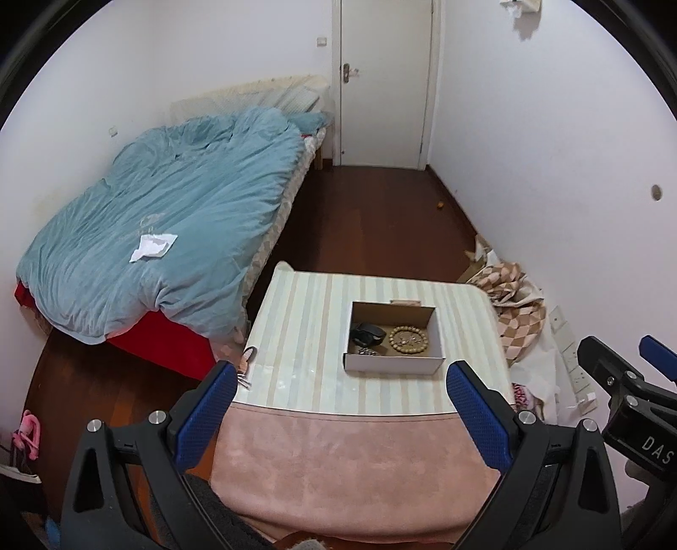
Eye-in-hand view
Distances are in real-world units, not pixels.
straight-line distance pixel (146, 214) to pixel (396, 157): 2260 millimeters
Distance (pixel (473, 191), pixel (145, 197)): 1853 millimeters
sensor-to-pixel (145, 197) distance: 816 millimeters
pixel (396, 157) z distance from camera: 2295 millimeters
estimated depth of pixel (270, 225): 753 millimeters
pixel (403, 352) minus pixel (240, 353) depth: -105 millimeters
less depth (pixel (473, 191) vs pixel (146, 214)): Pixel (146, 214)
